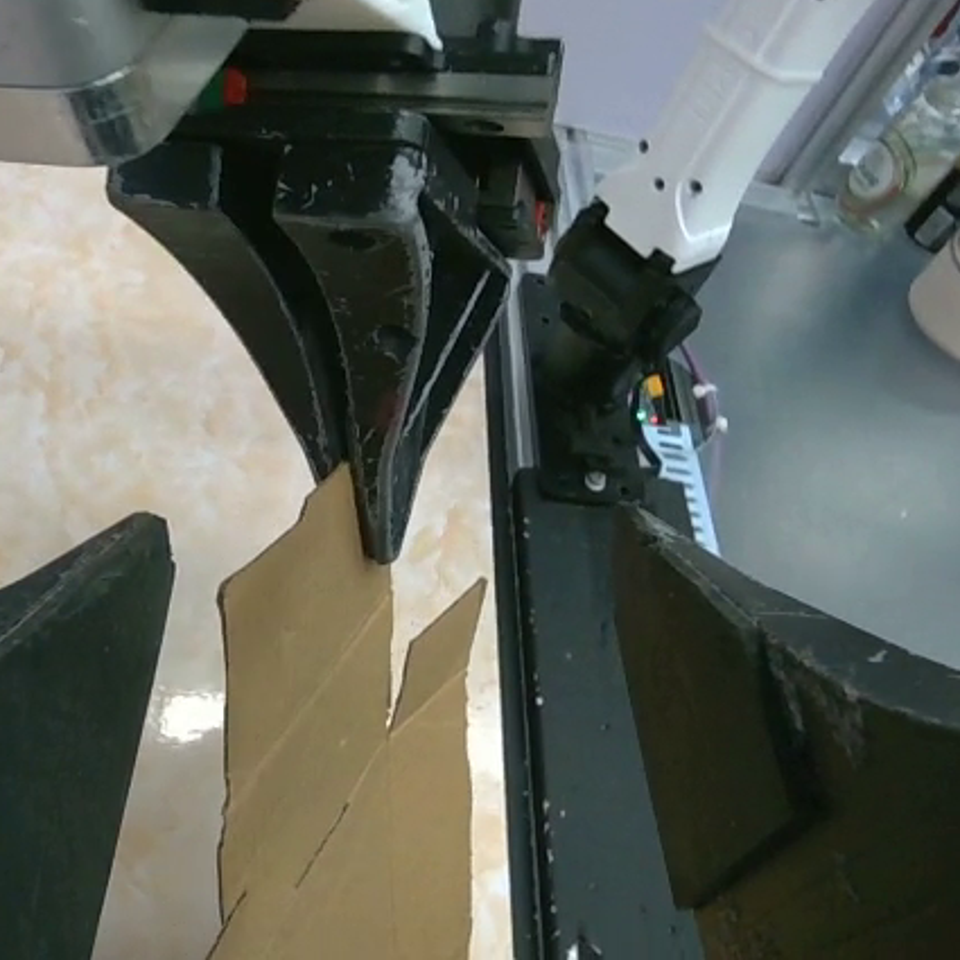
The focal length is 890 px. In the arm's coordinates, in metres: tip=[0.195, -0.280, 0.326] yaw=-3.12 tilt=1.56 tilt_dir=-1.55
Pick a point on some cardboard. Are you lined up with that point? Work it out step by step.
Cardboard: at (310, 812)
Going straight down, the gripper lands at: (327, 708)
Error right in the image ≈ 0.000 m
Error up in the image ≈ -0.016 m
Image right, in the arm's axes = (cos(yaw), sin(yaw)) = (cos(-3.12), sin(-3.12)) = (-1.000, -0.022)
Image up, in the arm's axes = (-sin(yaw), cos(yaw)) = (0.022, -1.000)
Move = error right × image right + error up × image up = 0.000 × (-1.000, -0.022) + (-0.016) × (0.022, -1.000) = (0.000, 0.016) m
Target = tip + move = (0.195, -0.280) + (0.000, 0.016) = (0.195, -0.264) m
Distance to move = √(0.000² + 0.016²) = 0.016 m
Lined up (within 0.02 m)? 0.016 < 0.02, so yes
